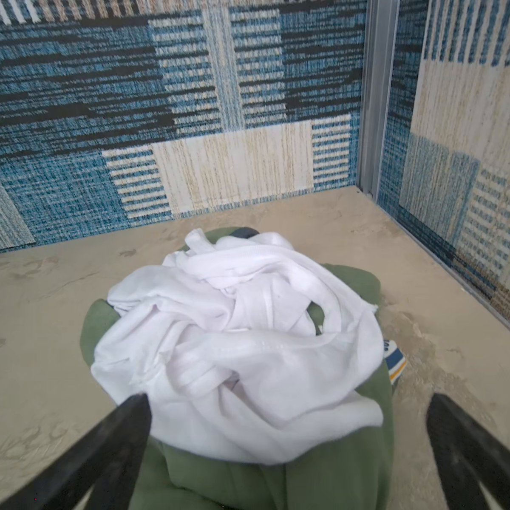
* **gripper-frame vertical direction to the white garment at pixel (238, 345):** Down.
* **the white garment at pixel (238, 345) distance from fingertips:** 0.07 m.
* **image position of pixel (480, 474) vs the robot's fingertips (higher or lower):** Lower.
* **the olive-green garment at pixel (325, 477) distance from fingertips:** 0.07 m.
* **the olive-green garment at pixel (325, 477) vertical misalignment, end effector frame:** 0.06 m down.
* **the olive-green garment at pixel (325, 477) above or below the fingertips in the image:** Below.
